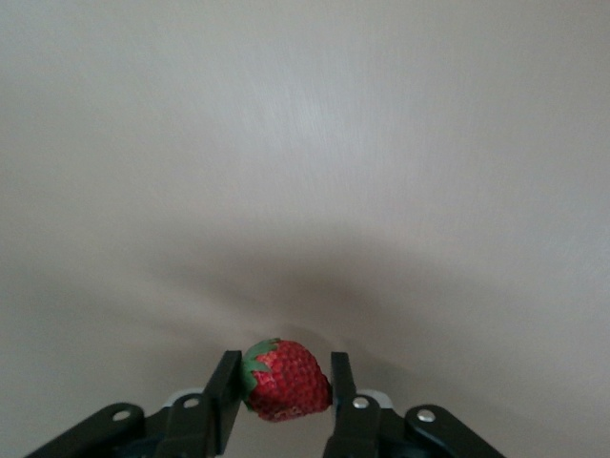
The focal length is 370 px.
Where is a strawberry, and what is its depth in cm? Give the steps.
Location: (287, 386)
Opposite edges: (273, 339), (293, 418)
Size in pixels = sqrt((293 - 273)^2 + (418 - 339)^2) = 81 px
Actual size ≈ 3.1 cm
Depth = focal length * actual size / size in pixels = 370 * 3.1 / 81 = 14.2 cm
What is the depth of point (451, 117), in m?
0.188
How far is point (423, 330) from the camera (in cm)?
20.0
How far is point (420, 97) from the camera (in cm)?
18.7
